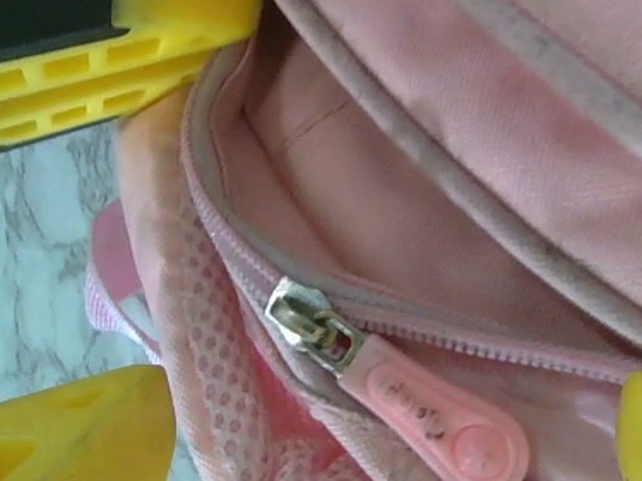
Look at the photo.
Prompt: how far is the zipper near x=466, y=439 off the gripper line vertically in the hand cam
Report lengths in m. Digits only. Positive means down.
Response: 0.01

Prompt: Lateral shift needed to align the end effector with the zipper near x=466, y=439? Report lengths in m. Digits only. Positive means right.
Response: 0.01

